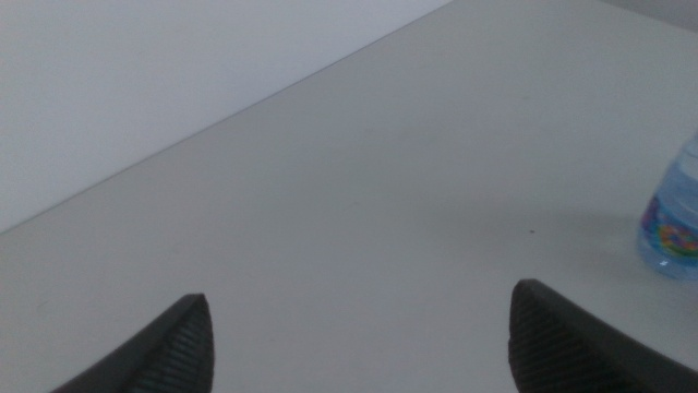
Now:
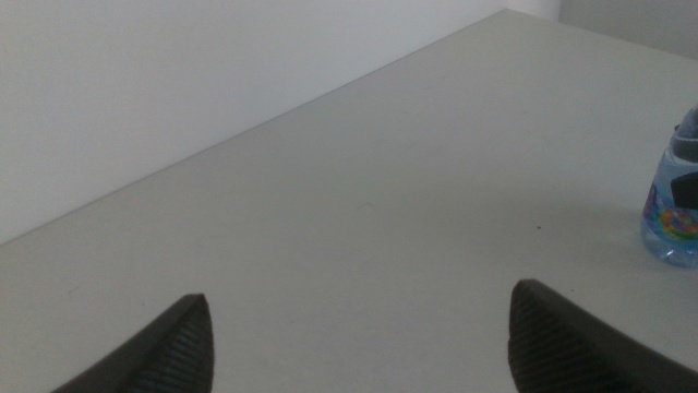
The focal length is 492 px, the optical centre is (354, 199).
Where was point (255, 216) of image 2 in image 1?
[241, 212]
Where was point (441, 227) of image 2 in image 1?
[432, 228]
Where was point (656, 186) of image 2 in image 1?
[658, 199]
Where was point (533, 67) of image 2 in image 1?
[534, 44]
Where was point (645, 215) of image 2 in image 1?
[642, 224]
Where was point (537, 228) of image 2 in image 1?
[531, 231]
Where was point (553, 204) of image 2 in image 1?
[548, 205]
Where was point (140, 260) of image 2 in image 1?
[122, 259]
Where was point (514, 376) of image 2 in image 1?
on the gripper
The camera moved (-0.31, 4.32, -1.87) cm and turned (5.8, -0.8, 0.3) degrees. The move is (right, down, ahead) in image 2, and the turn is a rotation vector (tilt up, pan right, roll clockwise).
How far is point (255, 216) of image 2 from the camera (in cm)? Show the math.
In image 1: (241, 212)
Lens distortion: small
Without the rotation = (241, 212) rotated by (-5.8, 0.8, -0.3) degrees = (248, 263)
Shift in y = 263 - 216 = 47 px
Pixels from centre = 263 - 199 = 64 px
Depth = (focal length * move down - pixels from centre * move ahead) / shift = (492 * 4.32 - 64 * (-1.87)) / 47 = (2125.44 - (-119.68)) / 47 = 2245.12 / 47 = 47.8 cm
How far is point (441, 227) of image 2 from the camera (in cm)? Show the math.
In image 1: (432, 228)
Lens distortion: small
Without the rotation = (432, 228) rotated by (-5.8, 0.8, -0.3) degrees = (440, 278)
Shift in y = 278 - 227 = 51 px
Pixels from centre = 278 - 199 = 79 px
Depth = (focal length * move down - pixels from centre * move ahead) / shift = (492 * 4.32 - 79 * (-1.87)) / 51 = (2125.44 - (-147.73)) / 51 = 2273.17 / 51 = 44.6 cm
